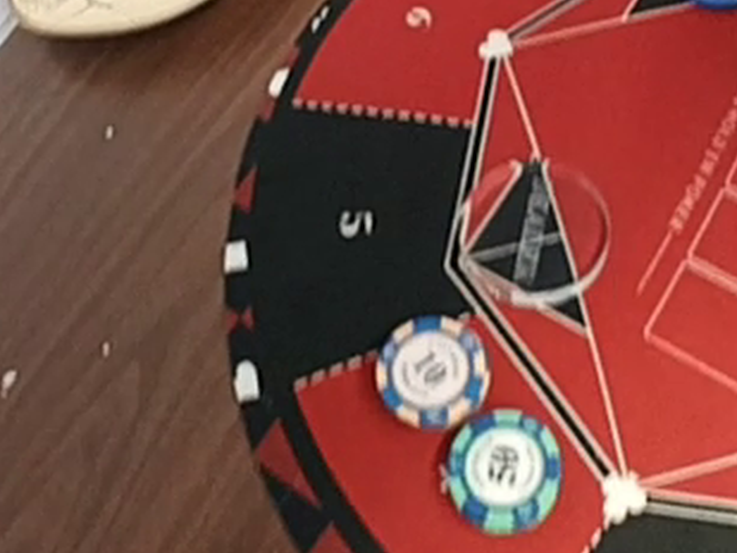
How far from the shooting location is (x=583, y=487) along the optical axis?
0.272 m

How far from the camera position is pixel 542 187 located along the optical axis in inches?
12.52

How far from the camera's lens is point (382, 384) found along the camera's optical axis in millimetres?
292

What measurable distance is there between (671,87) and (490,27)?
0.090m

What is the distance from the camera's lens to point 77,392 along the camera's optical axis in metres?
0.341

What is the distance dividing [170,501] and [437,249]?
14.9 cm

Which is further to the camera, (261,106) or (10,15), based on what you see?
(10,15)

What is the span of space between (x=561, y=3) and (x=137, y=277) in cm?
23.9

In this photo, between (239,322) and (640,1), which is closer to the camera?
(239,322)

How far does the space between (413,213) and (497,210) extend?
0.118ft

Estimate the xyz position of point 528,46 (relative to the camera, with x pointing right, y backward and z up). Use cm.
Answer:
(7.5, -35.7, 10.6)

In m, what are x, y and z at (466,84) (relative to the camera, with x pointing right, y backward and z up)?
(0.045, -0.356, 0.087)

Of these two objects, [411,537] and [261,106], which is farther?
[261,106]

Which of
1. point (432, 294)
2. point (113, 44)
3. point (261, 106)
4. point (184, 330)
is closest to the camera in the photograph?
point (432, 294)

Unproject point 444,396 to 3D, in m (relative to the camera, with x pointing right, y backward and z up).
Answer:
(0.027, -0.285, -0.043)

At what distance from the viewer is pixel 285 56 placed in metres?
0.392

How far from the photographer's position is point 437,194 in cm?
33.6

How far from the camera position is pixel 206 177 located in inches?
14.66

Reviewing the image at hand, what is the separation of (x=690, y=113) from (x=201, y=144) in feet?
0.747

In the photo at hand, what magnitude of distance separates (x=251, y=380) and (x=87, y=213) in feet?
0.440

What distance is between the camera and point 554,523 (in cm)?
26.9

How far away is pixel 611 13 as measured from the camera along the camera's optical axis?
355 mm

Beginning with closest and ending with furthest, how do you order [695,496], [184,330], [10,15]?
1. [695,496]
2. [184,330]
3. [10,15]
